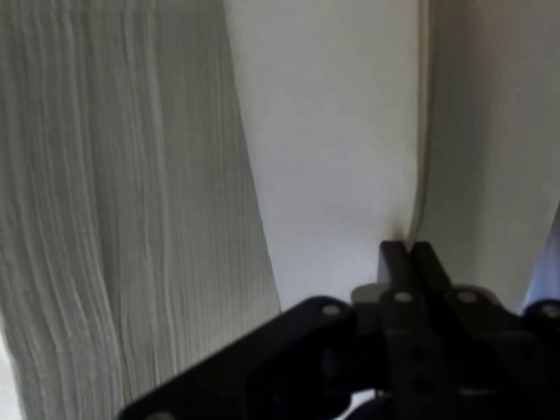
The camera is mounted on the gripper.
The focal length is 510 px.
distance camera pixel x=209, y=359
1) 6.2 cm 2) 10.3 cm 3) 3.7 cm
2
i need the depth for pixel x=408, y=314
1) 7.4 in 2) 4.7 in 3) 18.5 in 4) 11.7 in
2
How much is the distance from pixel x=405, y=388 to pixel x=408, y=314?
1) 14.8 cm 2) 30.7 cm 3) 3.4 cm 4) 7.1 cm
3
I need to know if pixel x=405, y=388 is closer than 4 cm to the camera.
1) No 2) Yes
1
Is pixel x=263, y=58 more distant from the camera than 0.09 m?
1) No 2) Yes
2
